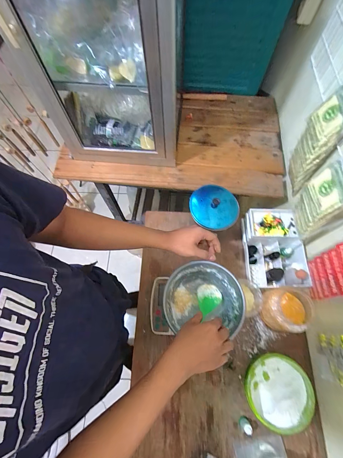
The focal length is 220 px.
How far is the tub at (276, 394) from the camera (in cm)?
56.0
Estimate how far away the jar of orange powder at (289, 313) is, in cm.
60.7
